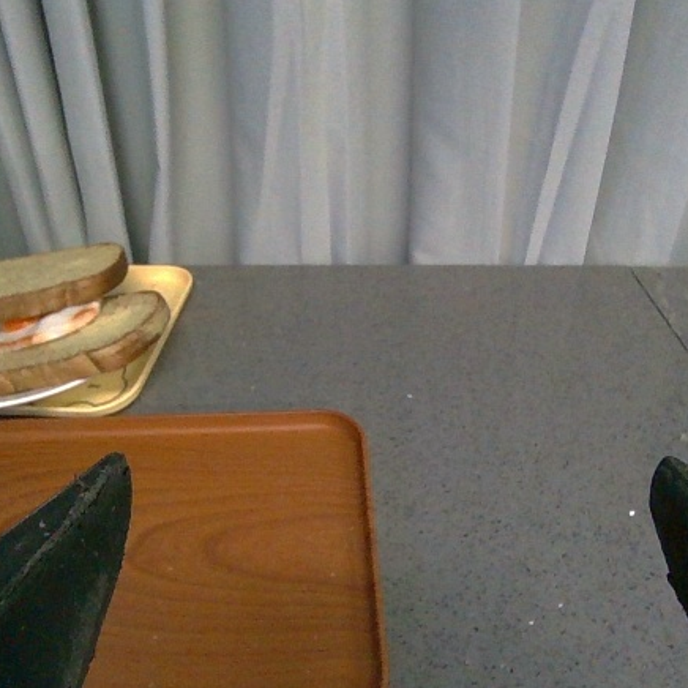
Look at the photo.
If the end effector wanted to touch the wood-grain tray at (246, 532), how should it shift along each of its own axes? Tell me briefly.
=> 6.6 cm left, 23.0 cm down and 19.7 cm forward, relative to the hand.
